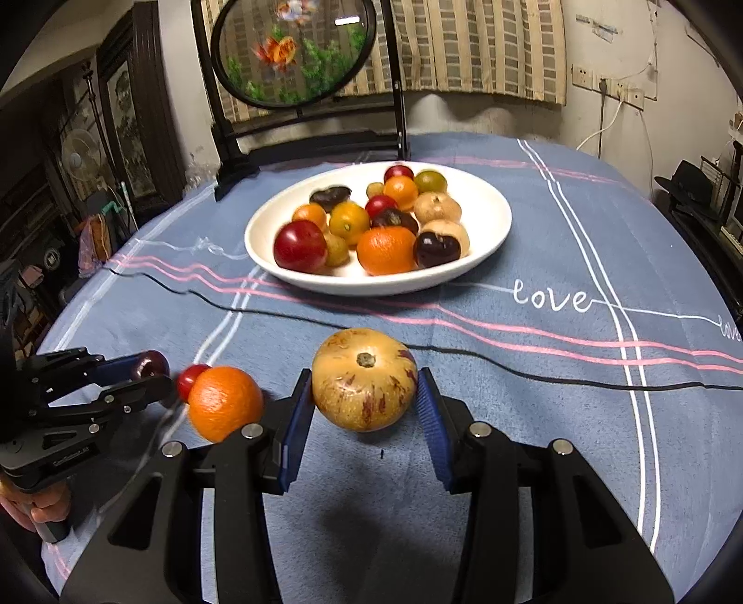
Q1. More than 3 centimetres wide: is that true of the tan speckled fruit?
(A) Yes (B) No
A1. A

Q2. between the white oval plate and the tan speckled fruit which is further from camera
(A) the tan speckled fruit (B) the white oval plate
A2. B

